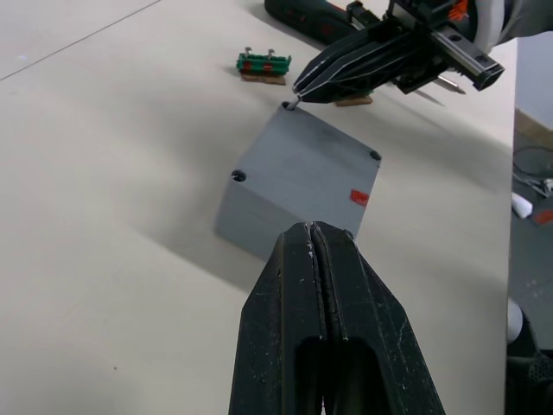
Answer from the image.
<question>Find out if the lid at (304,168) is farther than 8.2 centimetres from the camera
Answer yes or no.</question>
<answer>Yes</answer>
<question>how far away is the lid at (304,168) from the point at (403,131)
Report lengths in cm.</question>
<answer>Approximately 19 centimetres</answer>
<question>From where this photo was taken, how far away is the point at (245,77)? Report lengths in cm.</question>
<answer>Approximately 30 centimetres</answer>
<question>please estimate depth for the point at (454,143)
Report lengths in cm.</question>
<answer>Approximately 35 centimetres</answer>
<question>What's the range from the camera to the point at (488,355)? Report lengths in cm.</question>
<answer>Approximately 22 centimetres</answer>
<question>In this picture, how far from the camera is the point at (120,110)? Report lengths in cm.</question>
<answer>Approximately 23 centimetres</answer>
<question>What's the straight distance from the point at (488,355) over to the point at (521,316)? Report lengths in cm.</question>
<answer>Approximately 17 centimetres</answer>
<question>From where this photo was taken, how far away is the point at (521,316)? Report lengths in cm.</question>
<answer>Approximately 35 centimetres</answer>
